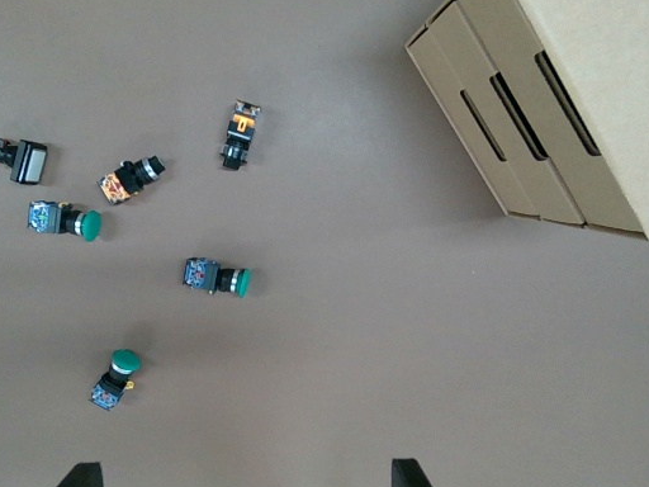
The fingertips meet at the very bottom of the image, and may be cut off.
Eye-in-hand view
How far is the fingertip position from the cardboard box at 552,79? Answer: 36cm
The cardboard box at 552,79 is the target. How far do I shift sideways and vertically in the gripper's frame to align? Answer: right by 21cm / up by 19cm
